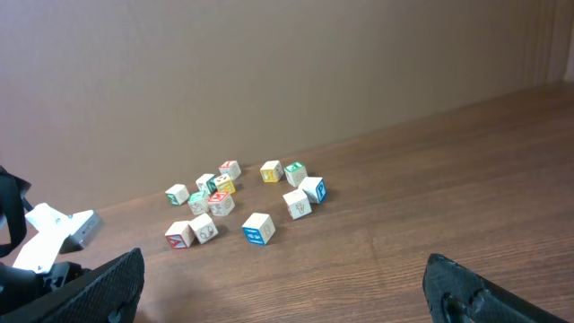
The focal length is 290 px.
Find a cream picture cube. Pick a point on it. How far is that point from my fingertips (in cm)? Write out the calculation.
Where the fingertips would meet: pixel (283, 267), depth ≈ 9.5 cm
Cream picture cube: pixel (202, 224), depth ≈ 43.6 cm
Ahead = object depth - fingertip depth = 43.6 - 9.5 = 34.1 cm
Right of the fingertips ≈ -12.3 cm
Down from the fingertips ≈ 6.1 cm
Distance = √(ahead² + right² + down²) = √(34.1² + (-12.3)² + 6.1²) = 36.8 cm
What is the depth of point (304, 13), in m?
0.52
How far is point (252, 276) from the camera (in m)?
0.35
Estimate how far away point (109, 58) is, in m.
0.55
